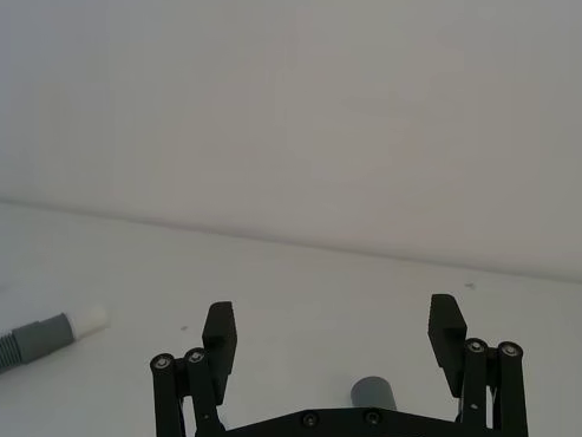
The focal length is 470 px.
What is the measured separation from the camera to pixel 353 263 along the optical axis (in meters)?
0.47

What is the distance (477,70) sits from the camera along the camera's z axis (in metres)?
0.39

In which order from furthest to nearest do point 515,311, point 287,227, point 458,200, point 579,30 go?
point 287,227, point 458,200, point 515,311, point 579,30

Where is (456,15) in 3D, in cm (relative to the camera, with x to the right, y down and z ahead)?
(13.8, -16.9, 37.7)

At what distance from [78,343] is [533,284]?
410 millimetres

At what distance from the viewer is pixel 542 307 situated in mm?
410

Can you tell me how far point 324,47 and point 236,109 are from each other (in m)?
0.11

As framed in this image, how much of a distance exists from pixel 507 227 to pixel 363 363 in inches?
8.73

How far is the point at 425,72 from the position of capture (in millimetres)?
405

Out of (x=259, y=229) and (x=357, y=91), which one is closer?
(x=357, y=91)

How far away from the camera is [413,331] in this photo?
385mm

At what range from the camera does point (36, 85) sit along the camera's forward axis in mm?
501

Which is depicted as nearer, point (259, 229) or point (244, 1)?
point (244, 1)

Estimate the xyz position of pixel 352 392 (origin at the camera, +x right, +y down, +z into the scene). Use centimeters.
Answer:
(4.1, 11.6, 30.8)

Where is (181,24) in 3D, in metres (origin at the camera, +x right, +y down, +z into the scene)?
(-0.102, -0.181, 0.435)

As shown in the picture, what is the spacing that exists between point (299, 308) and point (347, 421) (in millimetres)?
297

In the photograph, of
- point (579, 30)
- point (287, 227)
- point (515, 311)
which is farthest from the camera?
point (287, 227)

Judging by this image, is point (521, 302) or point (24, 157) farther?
point (24, 157)

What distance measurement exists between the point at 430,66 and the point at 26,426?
1.344 feet

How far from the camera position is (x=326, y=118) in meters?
0.45

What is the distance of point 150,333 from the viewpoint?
15.02 inches

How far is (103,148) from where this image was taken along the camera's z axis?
1.717 ft

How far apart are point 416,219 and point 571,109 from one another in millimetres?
175
